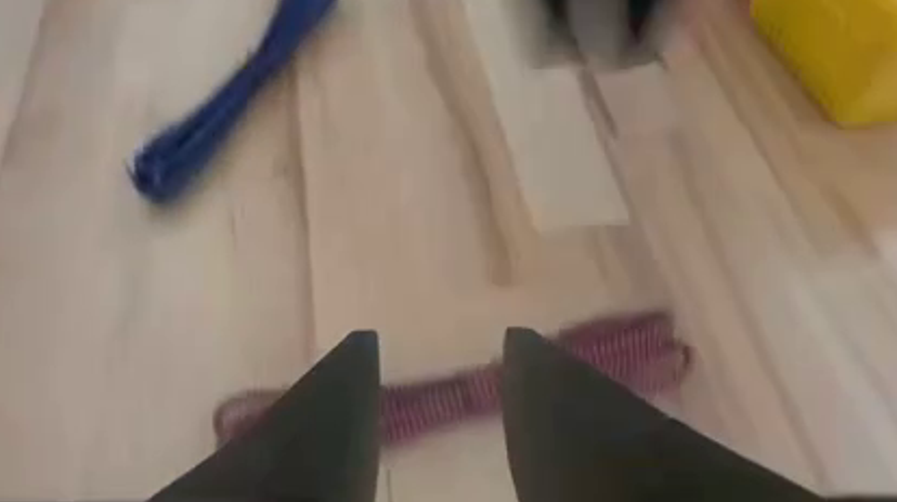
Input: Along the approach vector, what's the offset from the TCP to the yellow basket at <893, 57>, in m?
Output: 0.191 m more.
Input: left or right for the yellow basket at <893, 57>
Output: Hmm, right.
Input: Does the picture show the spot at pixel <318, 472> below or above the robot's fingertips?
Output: In the picture, the spot at pixel <318, 472> is below the robot's fingertips.
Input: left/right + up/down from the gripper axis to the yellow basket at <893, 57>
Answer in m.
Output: The gripper should go 0.195 m right and 0.026 m up.
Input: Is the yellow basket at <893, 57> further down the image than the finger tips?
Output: No.
